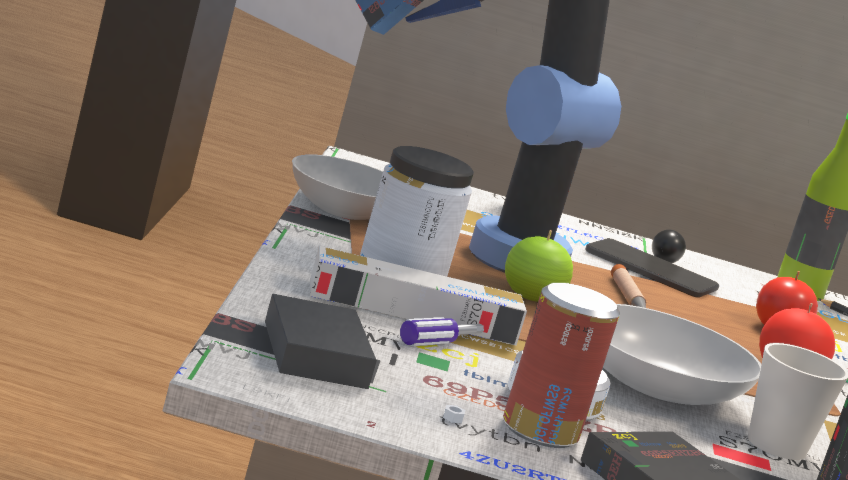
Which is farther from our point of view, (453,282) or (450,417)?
(453,282)

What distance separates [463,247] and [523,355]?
1.600ft

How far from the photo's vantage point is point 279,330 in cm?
153.6

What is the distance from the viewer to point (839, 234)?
2.167 meters

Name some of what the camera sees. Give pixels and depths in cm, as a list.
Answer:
- cup (793, 399): 161.6 cm
- bowl (339, 178): 204.4 cm

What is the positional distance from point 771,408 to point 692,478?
20.1 centimetres

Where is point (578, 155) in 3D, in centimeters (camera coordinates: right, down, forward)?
(16.2, -8.8, 194.1)

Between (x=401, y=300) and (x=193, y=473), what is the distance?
1109 millimetres

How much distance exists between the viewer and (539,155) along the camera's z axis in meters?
1.927

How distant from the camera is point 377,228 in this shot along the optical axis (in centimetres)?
176.9

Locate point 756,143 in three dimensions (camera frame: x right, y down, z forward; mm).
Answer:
(437, -127, 2439)

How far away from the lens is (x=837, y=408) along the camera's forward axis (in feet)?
5.945

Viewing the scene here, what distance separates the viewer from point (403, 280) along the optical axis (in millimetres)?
1701

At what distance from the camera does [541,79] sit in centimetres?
190.4

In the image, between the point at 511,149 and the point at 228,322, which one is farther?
the point at 511,149

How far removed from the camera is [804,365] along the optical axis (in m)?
1.676

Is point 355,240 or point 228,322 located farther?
point 355,240

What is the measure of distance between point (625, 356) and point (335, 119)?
11.552 feet
